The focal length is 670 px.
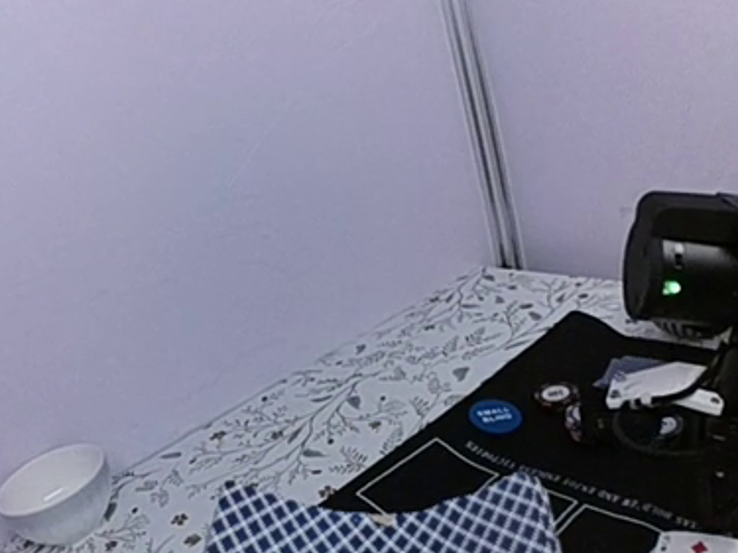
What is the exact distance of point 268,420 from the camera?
0.712 meters

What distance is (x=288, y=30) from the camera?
0.765 m

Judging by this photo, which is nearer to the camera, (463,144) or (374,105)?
(374,105)

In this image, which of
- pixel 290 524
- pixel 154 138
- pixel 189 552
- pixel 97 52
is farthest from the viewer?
pixel 154 138

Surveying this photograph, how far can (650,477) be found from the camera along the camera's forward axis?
46.6 cm

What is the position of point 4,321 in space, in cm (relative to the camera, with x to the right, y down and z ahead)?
(-35.2, 3.8, 58.4)

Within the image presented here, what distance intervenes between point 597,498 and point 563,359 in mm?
221

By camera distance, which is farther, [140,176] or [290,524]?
[140,176]

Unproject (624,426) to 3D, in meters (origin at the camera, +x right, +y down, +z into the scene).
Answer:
(0.161, 0.092, 0.392)

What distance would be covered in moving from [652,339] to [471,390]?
0.202m

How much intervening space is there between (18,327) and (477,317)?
0.538 metres

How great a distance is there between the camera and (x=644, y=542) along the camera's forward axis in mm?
405

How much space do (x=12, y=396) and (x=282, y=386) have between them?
12.38 inches

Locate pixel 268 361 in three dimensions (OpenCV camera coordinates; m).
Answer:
(-0.120, 0.100, 0.788)

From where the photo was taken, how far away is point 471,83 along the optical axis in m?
0.958

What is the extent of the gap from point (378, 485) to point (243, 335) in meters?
0.300

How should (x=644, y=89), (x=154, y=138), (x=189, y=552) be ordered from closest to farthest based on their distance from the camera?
(x=189, y=552)
(x=154, y=138)
(x=644, y=89)

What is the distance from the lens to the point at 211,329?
2.413 feet

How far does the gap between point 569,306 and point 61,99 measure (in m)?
0.622

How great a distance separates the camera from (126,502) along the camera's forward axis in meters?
0.613

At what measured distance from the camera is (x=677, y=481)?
452mm

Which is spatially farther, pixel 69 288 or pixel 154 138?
pixel 154 138

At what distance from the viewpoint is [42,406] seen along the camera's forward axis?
613 mm
